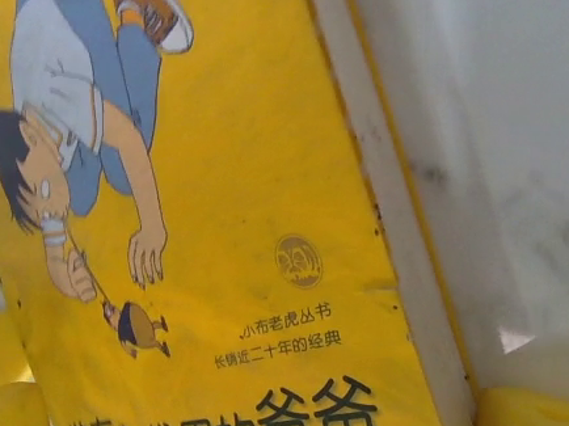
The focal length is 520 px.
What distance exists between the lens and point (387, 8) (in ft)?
0.29

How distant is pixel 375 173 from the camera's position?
82 millimetres

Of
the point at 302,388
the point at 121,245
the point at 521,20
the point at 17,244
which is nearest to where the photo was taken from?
the point at 521,20

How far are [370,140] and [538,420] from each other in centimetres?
5.0

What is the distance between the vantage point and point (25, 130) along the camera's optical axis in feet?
0.43

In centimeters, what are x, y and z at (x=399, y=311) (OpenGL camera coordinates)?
(1.8, -1.5, -8.2)

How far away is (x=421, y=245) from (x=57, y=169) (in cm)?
9.0

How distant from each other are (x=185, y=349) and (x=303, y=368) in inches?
1.27

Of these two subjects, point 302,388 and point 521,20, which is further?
point 302,388

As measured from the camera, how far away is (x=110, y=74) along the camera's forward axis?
0.346ft

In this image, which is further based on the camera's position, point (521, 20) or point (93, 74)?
point (93, 74)

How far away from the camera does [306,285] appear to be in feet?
0.30

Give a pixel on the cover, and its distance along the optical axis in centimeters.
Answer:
[232,224], 9.7 centimeters

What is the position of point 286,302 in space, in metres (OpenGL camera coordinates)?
(0.000, -0.016, -0.094)

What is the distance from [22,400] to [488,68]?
96 millimetres

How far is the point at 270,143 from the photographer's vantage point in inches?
3.43

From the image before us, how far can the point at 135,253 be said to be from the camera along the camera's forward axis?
0.385ft

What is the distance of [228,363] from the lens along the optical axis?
108 mm
